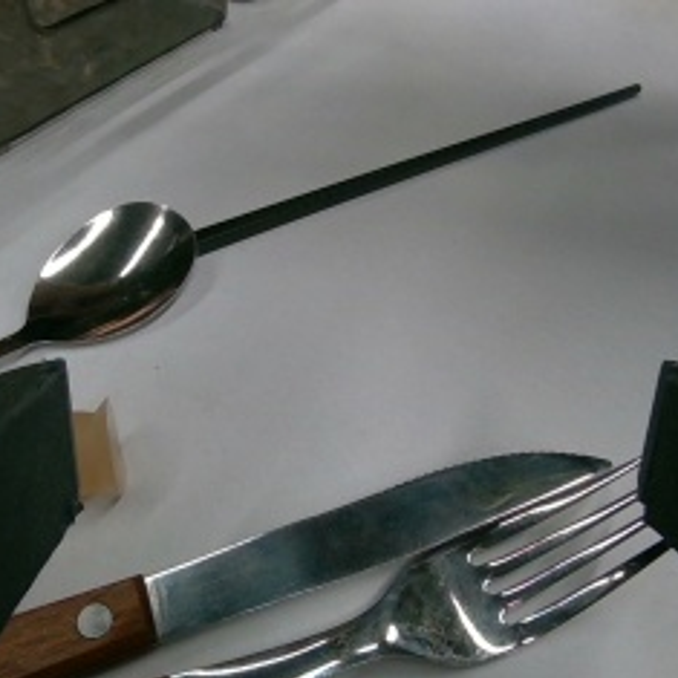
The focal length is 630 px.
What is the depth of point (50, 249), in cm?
18.6
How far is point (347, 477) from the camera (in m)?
0.14
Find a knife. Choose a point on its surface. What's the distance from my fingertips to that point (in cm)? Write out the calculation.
Where the fingertips would meet: at (356, 388), depth ≈ 11.4 cm
Knife: at (76, 636), depth ≈ 11.2 cm
Ahead = object depth - fingertip depth = 11.2 - 11.4 = -0.2 cm
Right of the fingertips ≈ -5.1 cm
Down from the fingertips ≈ 4.5 cm
Straight-line distance = sqrt(ahead^2 + right^2 + down^2) = sqrt((-0.2)^2 + (-5.1)^2 + 4.5^2) = 6.8 cm
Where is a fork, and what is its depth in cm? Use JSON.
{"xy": [439, 618], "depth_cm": 12.1}
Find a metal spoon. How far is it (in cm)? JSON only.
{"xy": [113, 275], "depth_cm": 17.0}
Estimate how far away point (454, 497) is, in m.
0.14
